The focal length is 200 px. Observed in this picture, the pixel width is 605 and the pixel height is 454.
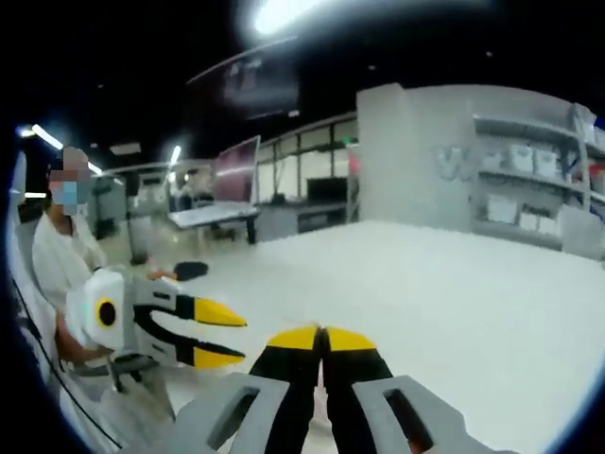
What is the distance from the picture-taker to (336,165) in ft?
12.913

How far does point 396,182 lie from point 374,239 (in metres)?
2.516

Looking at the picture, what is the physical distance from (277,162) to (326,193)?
77.50 inches

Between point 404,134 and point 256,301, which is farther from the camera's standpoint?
point 404,134

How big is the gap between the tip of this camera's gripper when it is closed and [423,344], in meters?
0.179

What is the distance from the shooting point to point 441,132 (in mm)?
2291

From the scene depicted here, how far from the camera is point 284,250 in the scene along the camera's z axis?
0.659 m

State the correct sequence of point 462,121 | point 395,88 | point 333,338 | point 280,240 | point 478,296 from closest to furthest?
point 333,338, point 478,296, point 280,240, point 462,121, point 395,88

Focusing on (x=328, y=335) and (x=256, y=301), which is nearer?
(x=328, y=335)

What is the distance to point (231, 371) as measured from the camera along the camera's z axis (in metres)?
0.174

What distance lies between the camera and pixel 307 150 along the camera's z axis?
4326mm

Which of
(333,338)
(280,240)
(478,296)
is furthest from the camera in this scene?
(280,240)

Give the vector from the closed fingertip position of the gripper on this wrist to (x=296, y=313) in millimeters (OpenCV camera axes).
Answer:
(-42, 71, 178)

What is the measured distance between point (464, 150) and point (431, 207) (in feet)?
3.450

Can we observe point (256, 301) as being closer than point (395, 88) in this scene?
Yes

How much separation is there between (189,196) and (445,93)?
5.439m

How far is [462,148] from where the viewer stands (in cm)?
214.1

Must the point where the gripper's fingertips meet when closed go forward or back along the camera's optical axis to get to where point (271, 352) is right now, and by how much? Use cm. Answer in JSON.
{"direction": "back", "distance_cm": 5.1}

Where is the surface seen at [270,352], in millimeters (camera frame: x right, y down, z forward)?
(-20, 52, 77)

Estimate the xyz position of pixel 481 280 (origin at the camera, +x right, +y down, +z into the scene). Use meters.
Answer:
(0.408, 0.112, 0.357)

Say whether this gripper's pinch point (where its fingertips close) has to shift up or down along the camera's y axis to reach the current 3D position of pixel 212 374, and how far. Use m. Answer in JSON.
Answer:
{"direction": "down", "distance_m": 0.103}

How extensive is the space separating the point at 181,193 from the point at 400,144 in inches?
180.24

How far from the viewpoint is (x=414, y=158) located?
2.671 m

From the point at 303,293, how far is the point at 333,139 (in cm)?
409.1

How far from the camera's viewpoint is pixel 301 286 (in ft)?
1.324

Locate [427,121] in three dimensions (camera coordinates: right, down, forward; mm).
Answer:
(1736, -1754, 2379)

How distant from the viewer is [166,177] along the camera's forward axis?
356.8cm
